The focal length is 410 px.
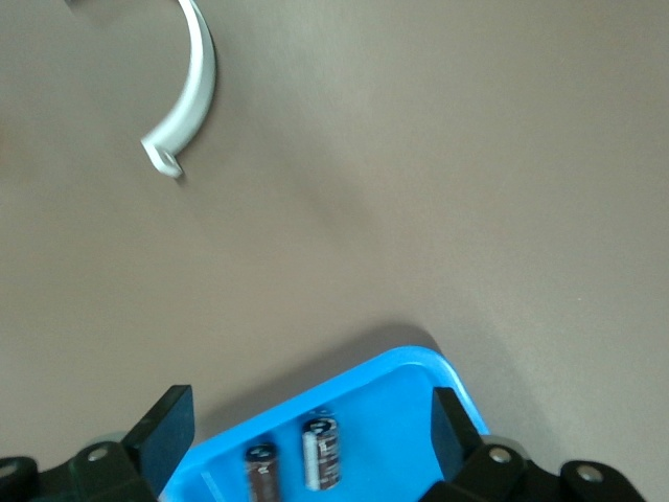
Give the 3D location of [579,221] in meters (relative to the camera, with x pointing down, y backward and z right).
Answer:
(-0.026, -0.302, 0.181)

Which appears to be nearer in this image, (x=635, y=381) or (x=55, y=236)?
(x=635, y=381)

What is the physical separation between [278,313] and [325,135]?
0.489 ft

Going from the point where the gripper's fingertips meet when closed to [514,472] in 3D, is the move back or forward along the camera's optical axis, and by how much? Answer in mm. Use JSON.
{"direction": "back", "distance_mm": 66}

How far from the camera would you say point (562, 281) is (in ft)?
1.008

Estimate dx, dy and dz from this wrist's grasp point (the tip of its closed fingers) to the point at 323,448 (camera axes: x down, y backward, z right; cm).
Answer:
(9.1, -15.7, -0.1)

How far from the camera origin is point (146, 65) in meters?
0.331

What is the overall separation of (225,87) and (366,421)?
29.7cm

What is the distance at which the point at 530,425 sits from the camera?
321 mm

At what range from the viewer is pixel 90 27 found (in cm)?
33.4

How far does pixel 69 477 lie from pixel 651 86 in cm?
38.8

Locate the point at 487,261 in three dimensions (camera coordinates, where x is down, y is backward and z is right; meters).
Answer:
(0.005, -0.313, 0.116)

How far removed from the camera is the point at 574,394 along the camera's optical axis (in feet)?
1.033

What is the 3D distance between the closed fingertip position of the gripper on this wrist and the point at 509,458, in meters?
0.083

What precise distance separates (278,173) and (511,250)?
0.192 metres

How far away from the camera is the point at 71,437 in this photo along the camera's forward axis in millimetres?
374

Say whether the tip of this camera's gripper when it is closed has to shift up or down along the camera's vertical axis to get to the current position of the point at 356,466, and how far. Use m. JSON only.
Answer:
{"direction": "down", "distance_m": 0.116}

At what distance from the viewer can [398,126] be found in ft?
1.020

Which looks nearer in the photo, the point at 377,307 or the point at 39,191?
the point at 377,307

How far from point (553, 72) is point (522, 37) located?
35 millimetres

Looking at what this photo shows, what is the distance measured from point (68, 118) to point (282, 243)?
0.215 metres

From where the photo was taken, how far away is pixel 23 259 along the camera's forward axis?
362 millimetres

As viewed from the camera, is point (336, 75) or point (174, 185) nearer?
point (336, 75)

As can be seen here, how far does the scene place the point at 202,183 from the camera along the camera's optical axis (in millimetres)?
335

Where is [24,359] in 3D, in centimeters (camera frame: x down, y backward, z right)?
(9.6, -37.2, -29.0)
